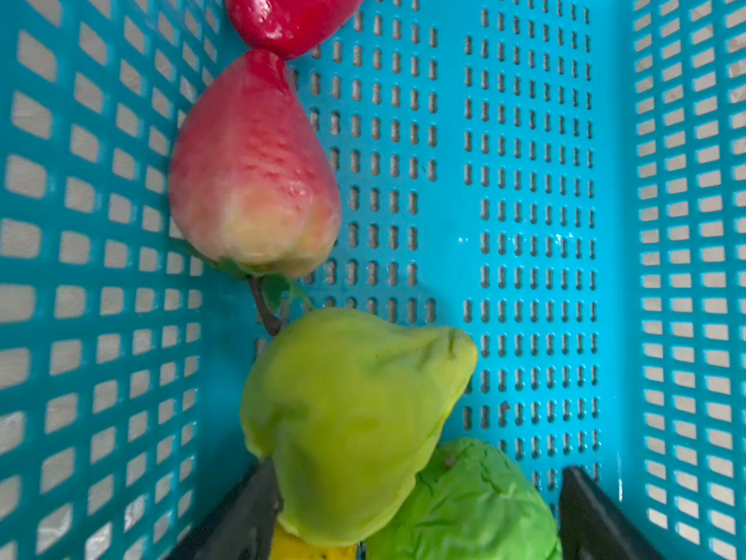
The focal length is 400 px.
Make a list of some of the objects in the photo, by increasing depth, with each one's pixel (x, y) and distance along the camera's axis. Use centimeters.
- yellow-green fruit: [347, 406], 11.0 cm
- red strawberry: [252, 186], 11.1 cm

